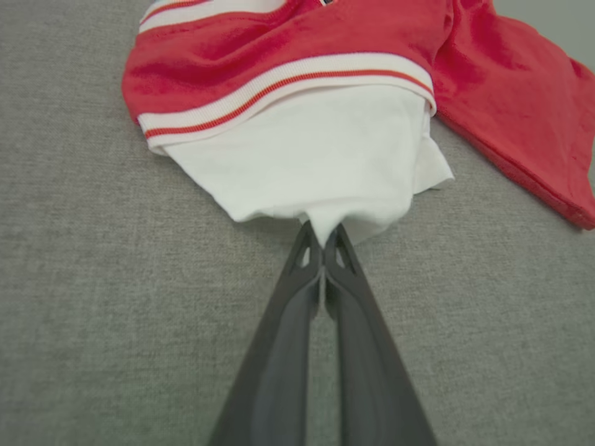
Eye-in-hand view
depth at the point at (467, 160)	16.9 centimetres.
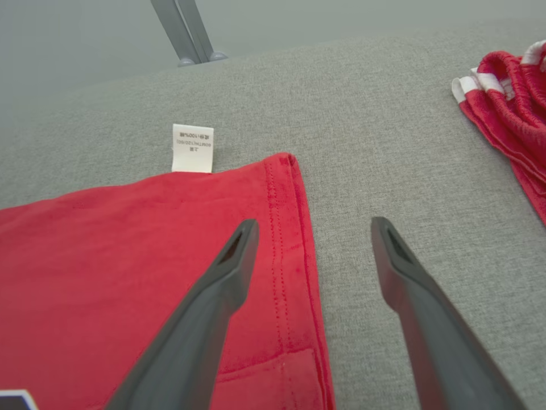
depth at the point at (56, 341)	15.8 centimetres.
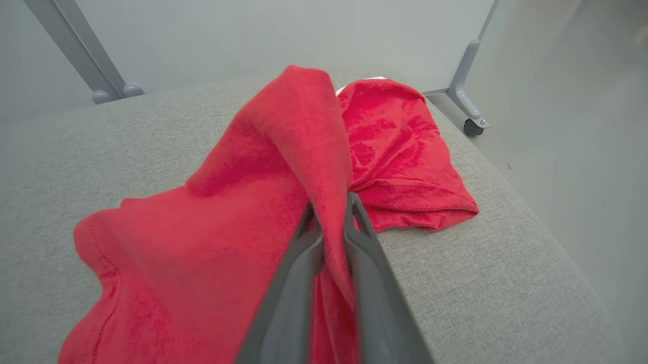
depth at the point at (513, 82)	131.4 centimetres.
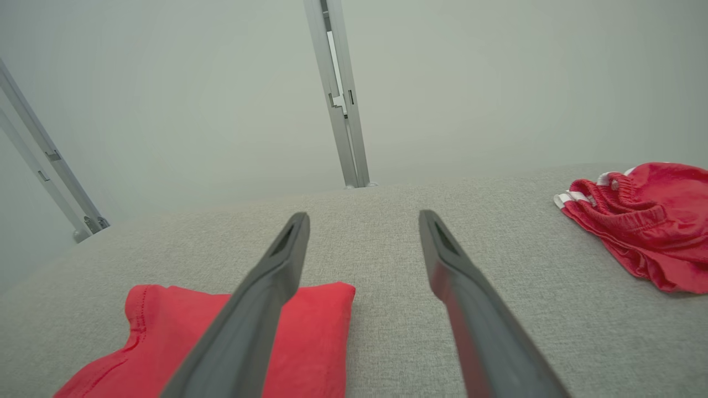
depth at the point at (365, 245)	32.4 centimetres.
